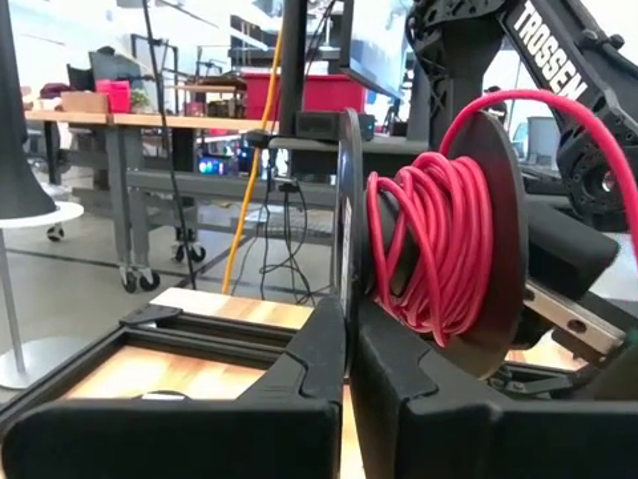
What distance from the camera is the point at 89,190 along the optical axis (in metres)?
3.054

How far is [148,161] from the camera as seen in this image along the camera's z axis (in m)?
2.394

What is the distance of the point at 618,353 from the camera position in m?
0.156

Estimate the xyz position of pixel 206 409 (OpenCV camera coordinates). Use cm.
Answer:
(-0.9, 1.3, 3.3)

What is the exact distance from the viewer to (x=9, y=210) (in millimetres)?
1443

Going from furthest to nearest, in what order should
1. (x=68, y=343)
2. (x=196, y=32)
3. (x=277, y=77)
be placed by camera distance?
(x=196, y=32) → (x=68, y=343) → (x=277, y=77)

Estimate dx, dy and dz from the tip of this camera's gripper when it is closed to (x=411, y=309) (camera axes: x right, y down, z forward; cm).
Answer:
(2.2, 0.1, 2.0)

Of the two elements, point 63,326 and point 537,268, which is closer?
point 537,268

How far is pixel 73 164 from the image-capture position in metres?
3.115

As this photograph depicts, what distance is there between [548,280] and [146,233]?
250.6 cm

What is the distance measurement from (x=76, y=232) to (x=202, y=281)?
1614mm

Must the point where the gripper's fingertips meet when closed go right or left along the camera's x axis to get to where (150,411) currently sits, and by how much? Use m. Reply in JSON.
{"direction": "left", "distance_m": 0.019}

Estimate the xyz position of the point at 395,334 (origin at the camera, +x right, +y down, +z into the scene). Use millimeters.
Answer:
(14, 18, 81)

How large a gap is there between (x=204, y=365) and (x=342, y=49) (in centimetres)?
53.5

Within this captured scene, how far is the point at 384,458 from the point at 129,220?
255.7 centimetres

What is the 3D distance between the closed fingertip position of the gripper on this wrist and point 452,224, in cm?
4.5

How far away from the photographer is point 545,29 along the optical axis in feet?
0.971

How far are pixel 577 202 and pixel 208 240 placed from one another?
3.125 meters

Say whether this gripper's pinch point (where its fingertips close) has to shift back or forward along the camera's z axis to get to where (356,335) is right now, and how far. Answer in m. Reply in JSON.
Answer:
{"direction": "back", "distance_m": 0.025}

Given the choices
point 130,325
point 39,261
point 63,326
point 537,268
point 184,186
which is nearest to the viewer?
point 537,268

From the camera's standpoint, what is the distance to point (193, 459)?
3.4 cm

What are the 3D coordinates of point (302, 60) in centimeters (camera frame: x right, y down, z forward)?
(-3.4, -35.0, 84.4)

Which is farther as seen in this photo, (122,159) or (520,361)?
(122,159)

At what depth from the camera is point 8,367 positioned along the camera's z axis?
5.273 ft

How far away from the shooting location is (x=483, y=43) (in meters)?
0.391

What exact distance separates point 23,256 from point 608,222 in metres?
3.426

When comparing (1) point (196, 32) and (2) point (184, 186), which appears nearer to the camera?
(2) point (184, 186)
